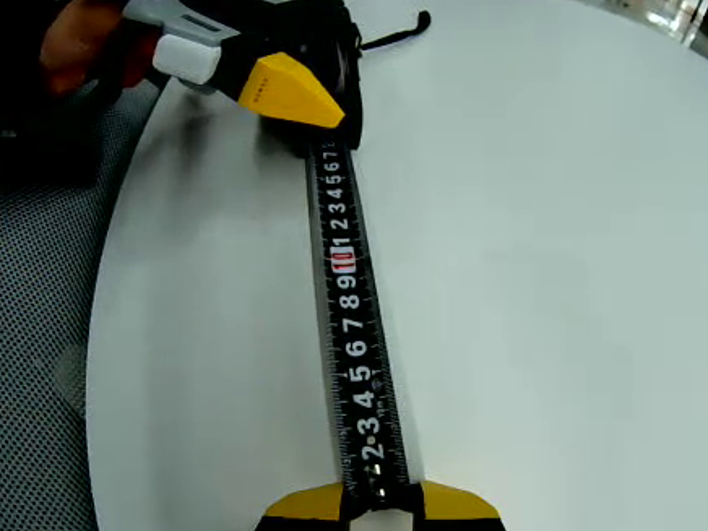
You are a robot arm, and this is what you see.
Operator: quick check: pixel column 299, row 476 or pixel column 418, row 146 closer to cam?
Robot: Pixel column 299, row 476.
Operator: please estimate depth for pixel column 565, row 392
A rough figure will do.
Robot: 0.12 m.
Operator: pixel column 328, row 338 further than 0.08 m from cam
True or false?
Robot: True.
Operator: Is pixel column 210, row 265 or is pixel column 289, row 483 the farther one from the camera?
Robot: Pixel column 210, row 265.
Operator: Where along the depth axis is pixel column 174, row 229, counting from the camera? A rough figure will do.
Robot: 0.19 m.
Operator: What is the distance between pixel column 210, row 265 and pixel column 289, row 483, measured point to point? A rough figure will do.
Robot: 0.12 m.
Operator: Distance, pixel column 299, row 476 to pixel column 174, row 229? A rough figure will do.
Robot: 0.16 m.
Operator: Estimate the true distance between pixel column 328, row 338 and pixel column 418, row 146. A rough figure will do.
Robot: 0.13 m.
